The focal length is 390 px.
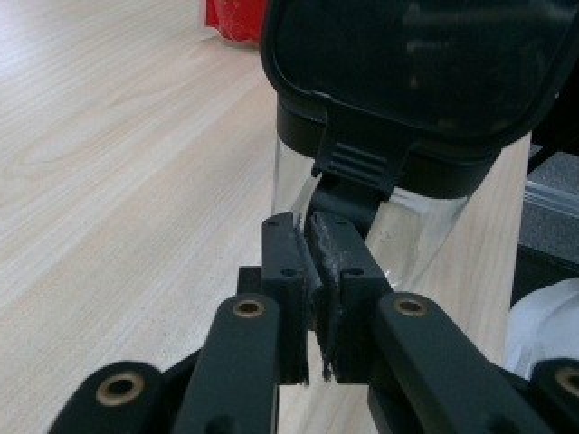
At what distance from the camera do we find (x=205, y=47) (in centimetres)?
32.8

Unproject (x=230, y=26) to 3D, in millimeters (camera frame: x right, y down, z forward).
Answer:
(-48, -153, 313)

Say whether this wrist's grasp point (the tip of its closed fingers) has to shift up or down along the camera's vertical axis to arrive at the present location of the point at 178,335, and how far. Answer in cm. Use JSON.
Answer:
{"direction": "down", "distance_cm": 4.1}

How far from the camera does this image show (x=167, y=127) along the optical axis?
0.251 meters

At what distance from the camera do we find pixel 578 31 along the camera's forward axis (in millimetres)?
93

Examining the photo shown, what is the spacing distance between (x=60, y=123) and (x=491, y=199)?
0.268 metres

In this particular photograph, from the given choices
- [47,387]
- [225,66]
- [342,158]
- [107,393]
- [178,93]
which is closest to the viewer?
[107,393]

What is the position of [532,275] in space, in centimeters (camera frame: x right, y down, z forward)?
(23.8, 5.8, 39.3)

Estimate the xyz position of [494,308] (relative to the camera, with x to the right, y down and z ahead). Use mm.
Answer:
(93, 42, 182)

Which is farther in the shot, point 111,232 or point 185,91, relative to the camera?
point 185,91

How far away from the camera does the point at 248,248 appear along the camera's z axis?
19.2 centimetres

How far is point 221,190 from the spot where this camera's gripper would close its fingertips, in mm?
114

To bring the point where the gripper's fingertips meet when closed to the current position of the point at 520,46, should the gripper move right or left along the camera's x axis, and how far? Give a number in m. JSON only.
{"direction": "right", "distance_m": 0.051}

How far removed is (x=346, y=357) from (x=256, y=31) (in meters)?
0.298

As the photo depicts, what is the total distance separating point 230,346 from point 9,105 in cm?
27.8

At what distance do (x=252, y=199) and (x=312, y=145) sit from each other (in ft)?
0.379

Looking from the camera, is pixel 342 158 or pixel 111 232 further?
pixel 111 232

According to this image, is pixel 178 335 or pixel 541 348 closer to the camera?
pixel 178 335

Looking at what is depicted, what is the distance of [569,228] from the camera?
46.01 inches

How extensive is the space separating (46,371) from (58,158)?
129 mm

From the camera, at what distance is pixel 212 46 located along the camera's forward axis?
333 mm

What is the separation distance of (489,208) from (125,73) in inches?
10.52

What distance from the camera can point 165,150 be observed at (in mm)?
235

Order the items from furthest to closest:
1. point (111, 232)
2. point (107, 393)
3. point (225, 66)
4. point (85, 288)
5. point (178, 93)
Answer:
point (225, 66)
point (178, 93)
point (111, 232)
point (85, 288)
point (107, 393)

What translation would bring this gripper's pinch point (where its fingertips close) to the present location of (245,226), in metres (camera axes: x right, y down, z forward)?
(-0.028, -0.002, 0.088)

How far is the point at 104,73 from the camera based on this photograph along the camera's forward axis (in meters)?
0.289

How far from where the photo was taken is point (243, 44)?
0.338 meters
